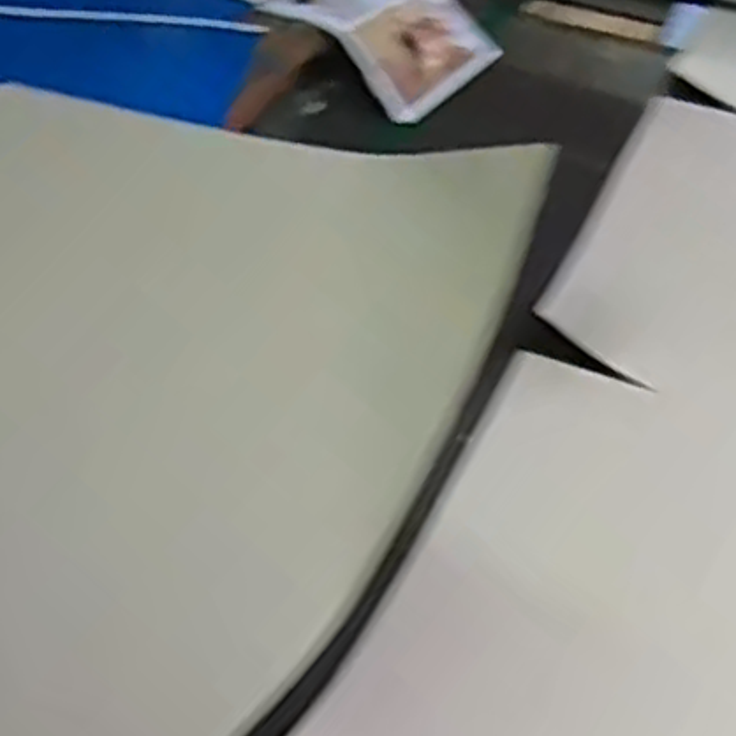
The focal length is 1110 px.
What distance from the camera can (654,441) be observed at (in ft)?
2.631

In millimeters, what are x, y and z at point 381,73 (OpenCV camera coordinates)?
(14, -308, 1139)

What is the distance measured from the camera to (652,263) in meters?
0.955

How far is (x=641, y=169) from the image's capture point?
106.5 centimetres

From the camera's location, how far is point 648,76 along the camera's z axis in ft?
4.012

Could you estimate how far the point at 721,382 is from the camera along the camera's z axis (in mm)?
837

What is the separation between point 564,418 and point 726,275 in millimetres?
232

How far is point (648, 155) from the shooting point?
108.0 centimetres

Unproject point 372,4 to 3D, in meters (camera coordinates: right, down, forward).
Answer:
(0.004, -0.396, 1.179)

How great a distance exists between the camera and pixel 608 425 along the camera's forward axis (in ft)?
2.664

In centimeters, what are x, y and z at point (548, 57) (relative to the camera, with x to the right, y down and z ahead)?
(20.7, -35.6, 123.7)

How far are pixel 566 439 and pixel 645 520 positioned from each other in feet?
0.259

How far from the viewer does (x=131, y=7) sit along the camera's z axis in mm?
1223

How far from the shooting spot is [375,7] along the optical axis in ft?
3.855

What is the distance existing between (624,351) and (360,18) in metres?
0.515
